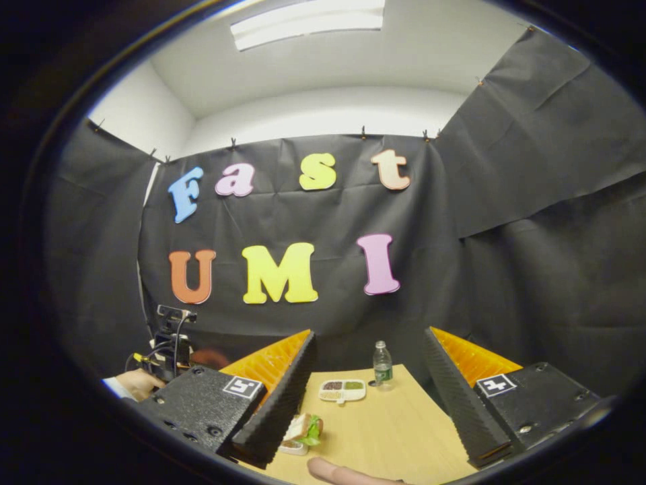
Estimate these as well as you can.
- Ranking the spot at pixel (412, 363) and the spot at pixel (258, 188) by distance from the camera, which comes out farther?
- The spot at pixel (258, 188).
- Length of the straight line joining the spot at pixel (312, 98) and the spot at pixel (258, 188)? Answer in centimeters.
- 129 cm.
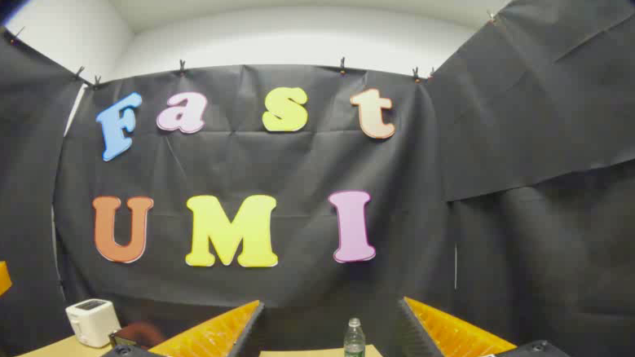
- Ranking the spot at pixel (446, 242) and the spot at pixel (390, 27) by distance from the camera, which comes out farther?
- The spot at pixel (390, 27).
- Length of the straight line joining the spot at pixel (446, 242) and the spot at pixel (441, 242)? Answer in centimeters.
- 2 cm.
